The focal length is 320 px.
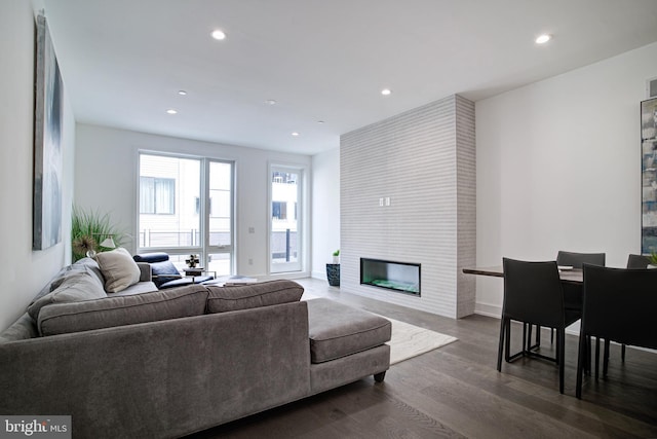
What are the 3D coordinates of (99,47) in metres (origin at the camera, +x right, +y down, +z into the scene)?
(-2.11, -1.57, 2.95)

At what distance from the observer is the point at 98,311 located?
1.51m

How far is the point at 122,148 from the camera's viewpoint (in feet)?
18.0

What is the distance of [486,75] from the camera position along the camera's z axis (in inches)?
140

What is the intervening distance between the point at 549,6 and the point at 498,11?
356mm

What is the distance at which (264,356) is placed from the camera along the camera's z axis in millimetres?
1832

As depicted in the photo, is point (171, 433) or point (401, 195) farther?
point (401, 195)

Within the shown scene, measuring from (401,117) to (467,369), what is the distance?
349 centimetres

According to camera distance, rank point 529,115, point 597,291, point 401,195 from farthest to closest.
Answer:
point 401,195 → point 529,115 → point 597,291

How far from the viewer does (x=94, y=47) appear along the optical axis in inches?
116

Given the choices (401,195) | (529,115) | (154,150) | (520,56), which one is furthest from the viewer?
(154,150)

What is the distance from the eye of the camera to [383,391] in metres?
2.27

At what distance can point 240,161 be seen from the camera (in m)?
6.60

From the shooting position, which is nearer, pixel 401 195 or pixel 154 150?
pixel 401 195

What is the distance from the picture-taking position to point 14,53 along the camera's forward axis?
1.59 m

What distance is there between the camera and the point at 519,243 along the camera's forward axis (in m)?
3.90

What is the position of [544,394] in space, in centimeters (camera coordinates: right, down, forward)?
(150, 121, 223)

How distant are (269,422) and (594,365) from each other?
261 centimetres

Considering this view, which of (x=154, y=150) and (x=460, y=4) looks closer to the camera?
(x=460, y=4)

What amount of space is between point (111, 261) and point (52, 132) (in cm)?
150

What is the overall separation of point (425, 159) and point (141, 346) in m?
3.95

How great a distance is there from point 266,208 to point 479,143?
431 centimetres

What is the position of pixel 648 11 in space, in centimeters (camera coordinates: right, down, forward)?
(246, -160, 247)
